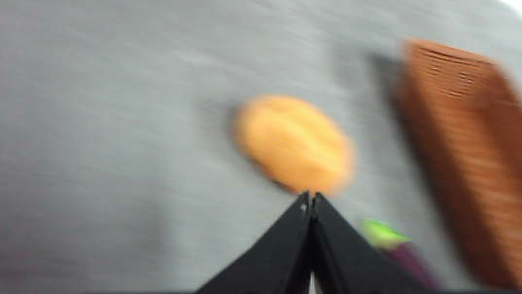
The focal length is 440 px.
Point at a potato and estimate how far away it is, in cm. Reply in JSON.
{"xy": [295, 143], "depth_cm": 31.7}
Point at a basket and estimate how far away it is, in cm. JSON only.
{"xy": [488, 166], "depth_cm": 51.4}
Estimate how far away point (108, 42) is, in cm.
34.9
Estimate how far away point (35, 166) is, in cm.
26.0
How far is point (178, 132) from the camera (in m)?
0.33
